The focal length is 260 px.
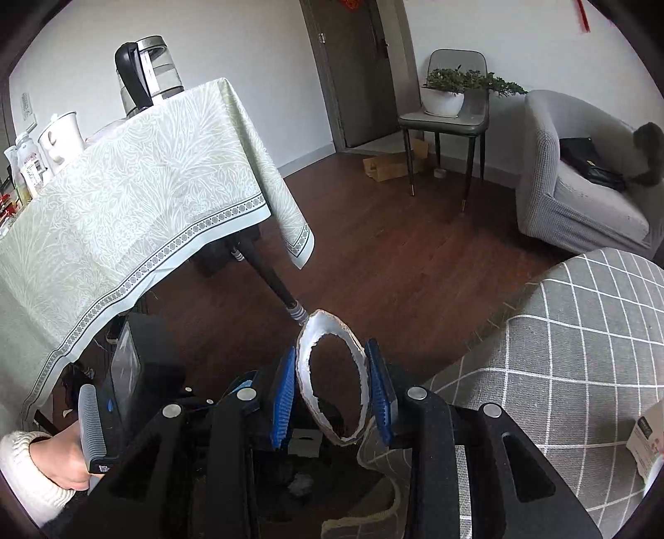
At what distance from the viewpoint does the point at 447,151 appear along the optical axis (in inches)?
53.47

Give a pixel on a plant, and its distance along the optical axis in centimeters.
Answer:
(447, 111), 93.1 centimeters

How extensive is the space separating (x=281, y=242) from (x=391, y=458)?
3.696ft

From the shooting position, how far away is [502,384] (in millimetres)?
106

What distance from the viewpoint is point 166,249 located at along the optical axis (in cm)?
38.3

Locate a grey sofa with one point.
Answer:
(581, 199)

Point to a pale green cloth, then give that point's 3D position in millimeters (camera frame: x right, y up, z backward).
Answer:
(136, 199), at (-314, 129, -308)

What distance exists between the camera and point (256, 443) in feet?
0.208

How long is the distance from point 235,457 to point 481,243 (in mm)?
1101

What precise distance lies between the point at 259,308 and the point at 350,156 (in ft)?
5.166

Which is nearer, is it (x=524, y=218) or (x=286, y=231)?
(x=286, y=231)

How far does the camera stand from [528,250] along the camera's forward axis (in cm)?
82.8

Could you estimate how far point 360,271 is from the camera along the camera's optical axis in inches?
37.27

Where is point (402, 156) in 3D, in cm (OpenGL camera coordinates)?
(46.6, 81.0, -148.8)

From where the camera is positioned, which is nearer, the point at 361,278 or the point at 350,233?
the point at 361,278

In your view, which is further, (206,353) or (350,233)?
(350,233)

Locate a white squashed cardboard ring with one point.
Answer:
(333, 380)

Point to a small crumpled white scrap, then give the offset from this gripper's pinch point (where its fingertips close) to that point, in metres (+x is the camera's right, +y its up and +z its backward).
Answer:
[300, 484], offset (-0.071, -0.429, -0.309)

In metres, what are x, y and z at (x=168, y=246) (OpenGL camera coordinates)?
(-0.289, 0.059, -0.384)

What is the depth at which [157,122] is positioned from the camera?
27.3 centimetres

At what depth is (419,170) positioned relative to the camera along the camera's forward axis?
1.450 meters

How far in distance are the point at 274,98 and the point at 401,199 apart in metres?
1.207
